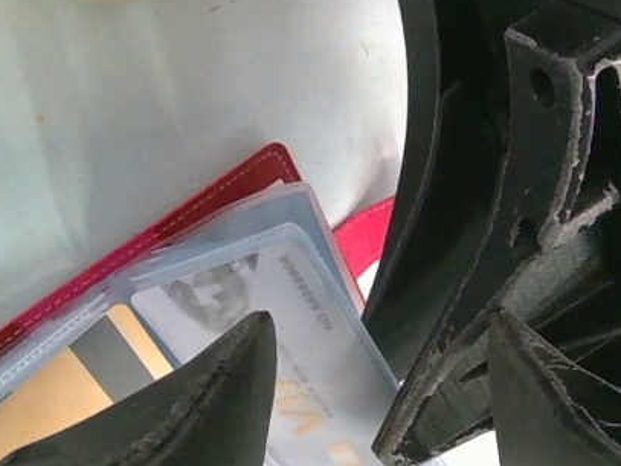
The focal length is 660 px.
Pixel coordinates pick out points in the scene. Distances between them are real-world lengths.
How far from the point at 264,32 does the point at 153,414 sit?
0.567 feet

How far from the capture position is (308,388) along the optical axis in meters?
0.184

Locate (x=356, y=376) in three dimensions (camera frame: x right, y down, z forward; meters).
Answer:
(0.013, 0.039, 0.178)

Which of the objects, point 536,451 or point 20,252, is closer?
point 536,451

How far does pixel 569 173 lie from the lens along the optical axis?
11.8 centimetres

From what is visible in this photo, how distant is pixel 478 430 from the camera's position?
0.560 ft

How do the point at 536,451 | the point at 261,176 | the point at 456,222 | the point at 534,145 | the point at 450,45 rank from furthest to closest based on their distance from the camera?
the point at 261,176, the point at 456,222, the point at 450,45, the point at 534,145, the point at 536,451

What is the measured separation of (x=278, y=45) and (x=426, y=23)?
9.6cm

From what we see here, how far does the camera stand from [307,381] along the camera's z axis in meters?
0.183

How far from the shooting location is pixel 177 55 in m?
0.213

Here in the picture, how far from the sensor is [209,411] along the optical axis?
0.094m

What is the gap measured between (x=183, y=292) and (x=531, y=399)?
0.355 feet

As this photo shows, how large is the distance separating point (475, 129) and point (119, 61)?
0.106 m

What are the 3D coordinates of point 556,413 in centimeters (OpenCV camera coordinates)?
(3.3, 2.4, 8.5)

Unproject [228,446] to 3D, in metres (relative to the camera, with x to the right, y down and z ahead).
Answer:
(-0.013, 0.033, 0.103)

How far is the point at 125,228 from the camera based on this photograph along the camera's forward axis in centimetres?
19.8

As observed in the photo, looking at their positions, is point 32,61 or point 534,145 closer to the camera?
point 534,145

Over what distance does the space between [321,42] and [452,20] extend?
0.110 metres

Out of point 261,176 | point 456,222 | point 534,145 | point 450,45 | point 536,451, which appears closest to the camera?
point 536,451

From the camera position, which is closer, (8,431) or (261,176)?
(8,431)

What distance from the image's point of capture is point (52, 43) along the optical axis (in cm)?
18.8

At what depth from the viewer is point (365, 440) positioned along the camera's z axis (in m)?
0.187

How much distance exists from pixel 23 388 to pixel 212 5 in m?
0.132
